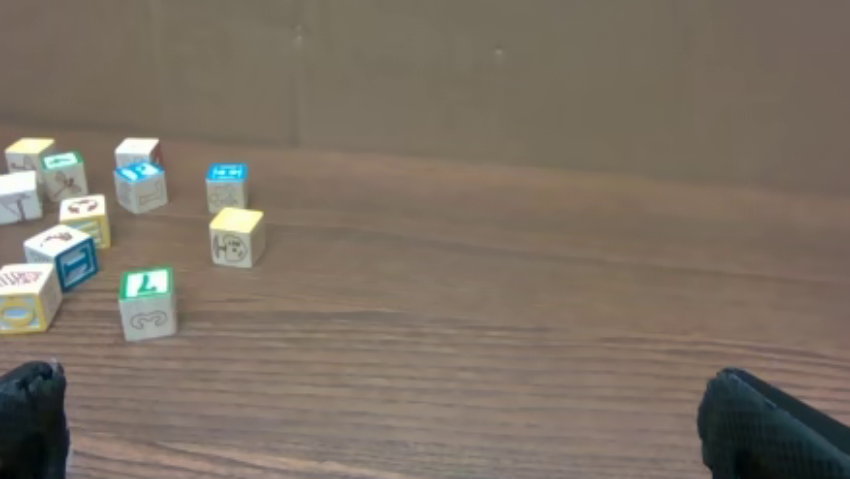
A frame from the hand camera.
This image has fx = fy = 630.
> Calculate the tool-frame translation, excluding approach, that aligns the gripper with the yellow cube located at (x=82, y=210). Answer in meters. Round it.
The gripper should go 0.23m left and 0.14m down.
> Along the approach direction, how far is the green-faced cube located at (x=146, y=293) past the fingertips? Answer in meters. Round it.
0.23m or so.
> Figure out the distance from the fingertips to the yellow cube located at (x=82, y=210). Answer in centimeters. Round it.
The gap is 43cm.
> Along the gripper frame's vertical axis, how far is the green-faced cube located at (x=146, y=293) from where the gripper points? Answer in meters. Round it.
You'd move 0.15m down.
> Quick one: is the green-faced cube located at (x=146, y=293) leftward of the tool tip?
Yes
